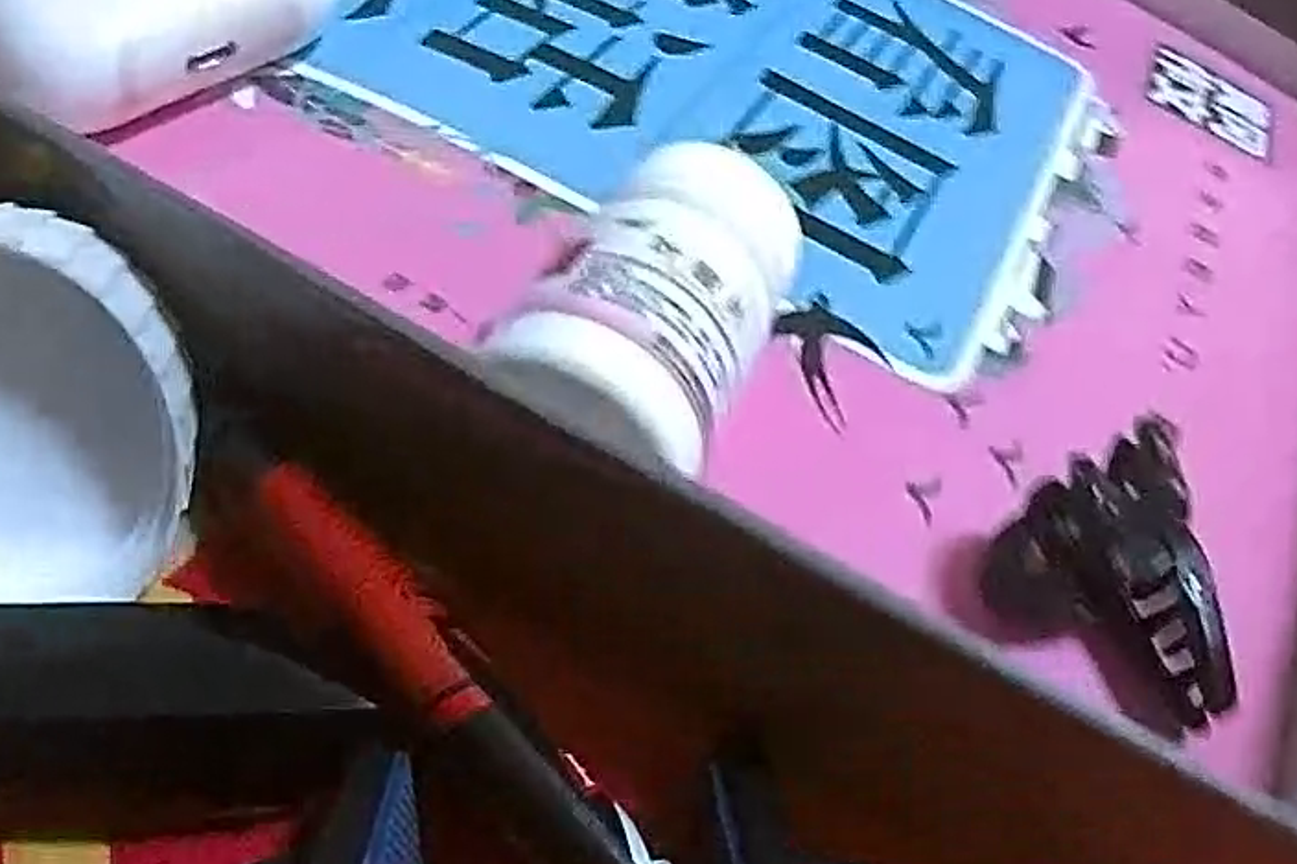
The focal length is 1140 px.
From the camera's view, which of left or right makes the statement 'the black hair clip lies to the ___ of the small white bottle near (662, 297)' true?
right

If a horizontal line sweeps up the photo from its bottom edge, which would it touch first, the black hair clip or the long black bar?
the long black bar

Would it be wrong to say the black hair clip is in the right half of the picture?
no

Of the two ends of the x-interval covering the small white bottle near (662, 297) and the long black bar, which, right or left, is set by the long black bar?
left

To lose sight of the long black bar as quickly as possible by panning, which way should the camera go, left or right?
right

